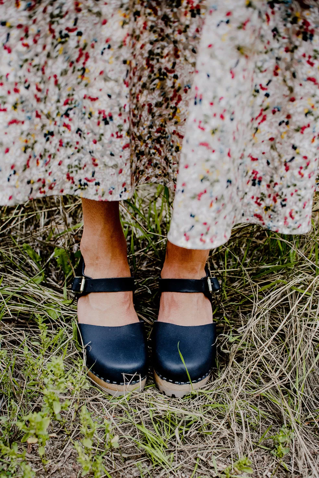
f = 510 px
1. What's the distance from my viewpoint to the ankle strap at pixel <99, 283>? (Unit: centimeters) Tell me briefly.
In camera coordinates, the ankle strap at pixel <99, 283> has a depth of 69.8 centimeters.
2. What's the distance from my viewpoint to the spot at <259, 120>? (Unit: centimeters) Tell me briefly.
In camera coordinates, the spot at <259, 120> has a depth of 54.5 centimeters.
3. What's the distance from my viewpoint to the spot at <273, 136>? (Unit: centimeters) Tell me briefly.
In camera coordinates, the spot at <273, 136> has a depth of 55.3 centimeters.
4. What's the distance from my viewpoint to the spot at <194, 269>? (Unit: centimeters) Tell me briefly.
In camera coordinates, the spot at <194, 269> has a depth of 70.0 centimeters.
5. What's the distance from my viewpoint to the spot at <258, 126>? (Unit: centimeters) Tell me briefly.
In camera coordinates, the spot at <258, 126> has a depth of 54.9 centimeters.
